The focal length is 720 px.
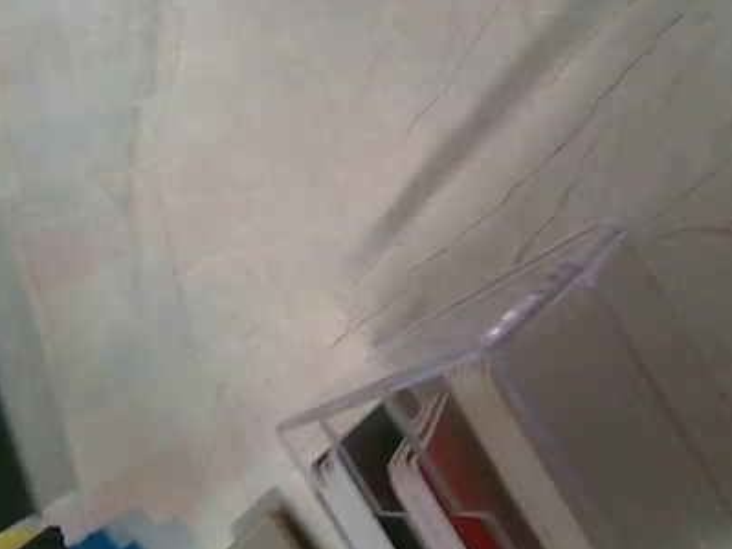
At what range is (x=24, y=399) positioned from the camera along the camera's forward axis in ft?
1.893

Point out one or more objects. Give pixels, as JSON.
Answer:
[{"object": "clear case", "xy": [606, 382]}]

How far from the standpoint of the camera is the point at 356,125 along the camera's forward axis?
17.7 cm

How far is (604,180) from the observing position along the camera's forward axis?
0.133 metres

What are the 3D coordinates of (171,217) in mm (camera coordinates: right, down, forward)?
(-70, -21, 268)

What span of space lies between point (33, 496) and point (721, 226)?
75.7 cm

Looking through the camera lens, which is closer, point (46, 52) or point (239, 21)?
point (239, 21)

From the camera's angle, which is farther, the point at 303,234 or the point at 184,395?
the point at 184,395

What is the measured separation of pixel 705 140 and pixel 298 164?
4.43 inches

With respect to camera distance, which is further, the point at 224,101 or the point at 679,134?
the point at 224,101

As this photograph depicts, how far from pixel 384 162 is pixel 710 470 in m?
0.099

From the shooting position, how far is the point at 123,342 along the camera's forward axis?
1.181 ft

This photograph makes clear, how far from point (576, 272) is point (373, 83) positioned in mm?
64

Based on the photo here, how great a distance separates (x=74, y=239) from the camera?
35.2cm

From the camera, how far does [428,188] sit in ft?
0.548

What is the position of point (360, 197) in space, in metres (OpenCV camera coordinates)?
(-0.001, -0.020, 0.186)

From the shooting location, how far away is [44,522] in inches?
29.13

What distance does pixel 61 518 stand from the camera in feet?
2.208
